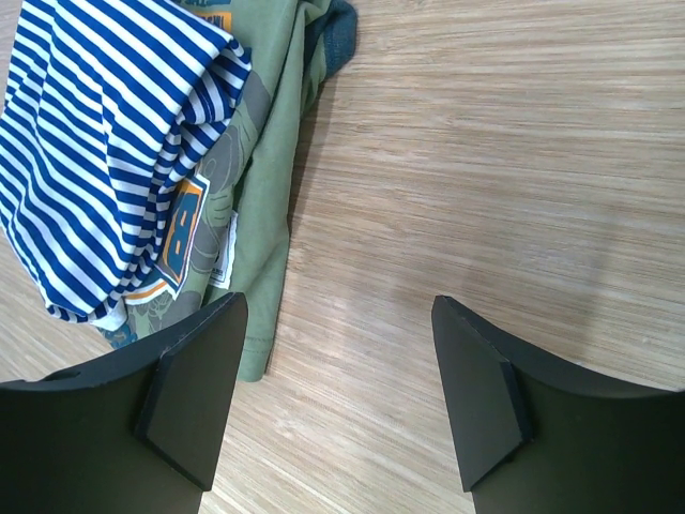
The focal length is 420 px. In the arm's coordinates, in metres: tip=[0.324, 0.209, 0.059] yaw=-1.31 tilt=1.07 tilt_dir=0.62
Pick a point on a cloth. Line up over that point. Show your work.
Cloth: at (124, 88)
Going straight down, the gripper lands at: (392, 304)
Gap right in the image: about -0.096 m
Gap up in the image: about 0.096 m
Image right, in the arm's axes = (cos(yaw), sin(yaw)) = (cos(-1.31), sin(-1.31)) = (0.258, -0.966)
Image up, in the arm's axes = (-sin(yaw), cos(yaw)) = (0.966, 0.258)
Move = gap right * image right + gap up * image up = -0.096 * (0.258, -0.966) + 0.096 * (0.966, 0.258) = (0.068, 0.118) m
Goal = tip + move = (0.324, 0.209) + (0.068, 0.118) = (0.392, 0.327) m
Distance to move = sqrt(0.068^2 + 0.118^2) = 0.136 m
Lined up to begin with (within 0.02 m)? 0.136 >= 0.02, so no
